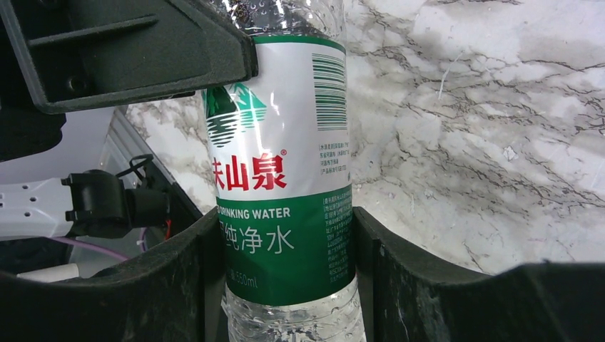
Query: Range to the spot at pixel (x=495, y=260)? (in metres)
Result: Around 0.239m.
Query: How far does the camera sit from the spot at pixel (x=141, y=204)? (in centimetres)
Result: 45.8cm from the camera.
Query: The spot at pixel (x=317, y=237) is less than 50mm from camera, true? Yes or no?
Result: no
